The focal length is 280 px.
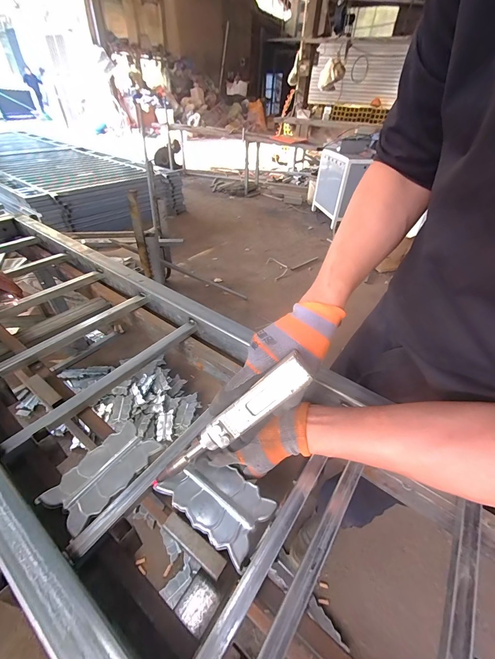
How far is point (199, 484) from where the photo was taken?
0.354 metres

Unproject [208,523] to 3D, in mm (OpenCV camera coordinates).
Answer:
(-45, 225, 322)

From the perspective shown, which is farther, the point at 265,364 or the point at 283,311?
the point at 283,311

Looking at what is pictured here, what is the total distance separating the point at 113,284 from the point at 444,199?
0.742 metres

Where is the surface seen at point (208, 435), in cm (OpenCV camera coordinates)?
(-4.4, 12.2, 32.2)

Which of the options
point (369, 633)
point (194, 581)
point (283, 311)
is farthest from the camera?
point (283, 311)

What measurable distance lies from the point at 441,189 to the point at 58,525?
0.522 m

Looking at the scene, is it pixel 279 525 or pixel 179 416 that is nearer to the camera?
pixel 279 525

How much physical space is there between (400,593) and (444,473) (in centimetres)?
107.7

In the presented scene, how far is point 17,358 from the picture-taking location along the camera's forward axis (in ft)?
1.647

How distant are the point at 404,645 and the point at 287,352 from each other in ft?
3.789

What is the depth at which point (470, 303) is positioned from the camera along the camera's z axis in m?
0.209

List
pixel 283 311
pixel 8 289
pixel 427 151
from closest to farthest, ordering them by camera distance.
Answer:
pixel 427 151
pixel 8 289
pixel 283 311

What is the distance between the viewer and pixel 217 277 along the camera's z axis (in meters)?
2.490

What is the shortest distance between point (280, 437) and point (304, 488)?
7.7cm

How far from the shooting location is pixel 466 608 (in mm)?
277

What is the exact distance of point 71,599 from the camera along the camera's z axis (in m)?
0.254

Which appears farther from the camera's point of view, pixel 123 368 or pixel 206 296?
pixel 206 296

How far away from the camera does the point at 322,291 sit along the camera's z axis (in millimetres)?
343

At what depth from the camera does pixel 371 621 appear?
872mm

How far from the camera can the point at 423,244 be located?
0.240 metres

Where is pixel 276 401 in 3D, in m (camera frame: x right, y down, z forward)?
(0.031, 0.076, 0.296)

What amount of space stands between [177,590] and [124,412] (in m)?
0.704
